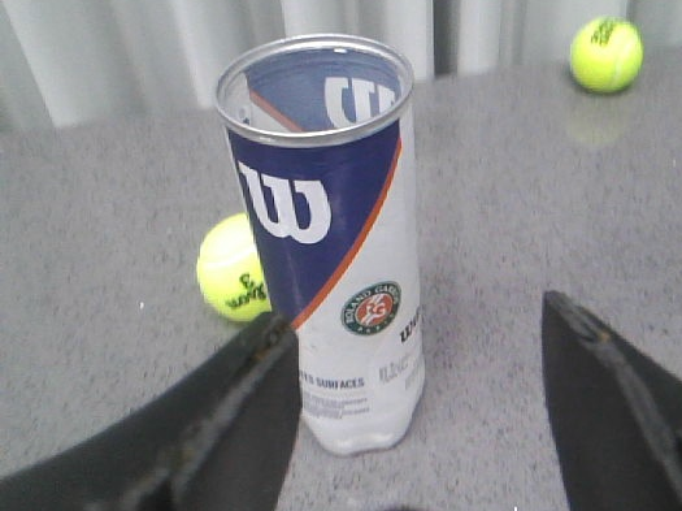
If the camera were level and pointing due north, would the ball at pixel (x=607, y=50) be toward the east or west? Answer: east
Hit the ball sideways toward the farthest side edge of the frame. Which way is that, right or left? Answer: left
